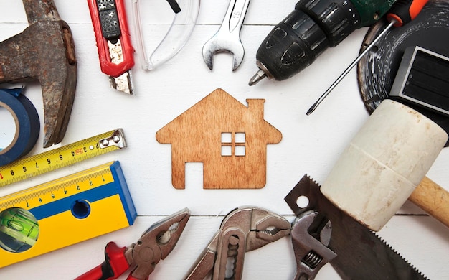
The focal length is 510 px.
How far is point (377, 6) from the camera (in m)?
0.351
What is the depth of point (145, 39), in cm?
38.7
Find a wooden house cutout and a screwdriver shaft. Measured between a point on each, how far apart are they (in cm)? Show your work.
Wooden house cutout: pixel (221, 142), depth ≈ 38.8 cm
Screwdriver shaft: pixel (349, 68), depth ≈ 37.3 cm
Difference in the image plane ≈ 10.8 cm
Depth difference = 38.8 - 37.3 = 1.5 cm
Total distance = sqrt(difference in the image plane^2 + depth difference^2) = sqrt(10.8^2 + 1.5^2) = 10.9 cm
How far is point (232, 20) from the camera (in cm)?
37.9
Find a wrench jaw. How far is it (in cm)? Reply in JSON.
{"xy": [223, 47], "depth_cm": 38.1}
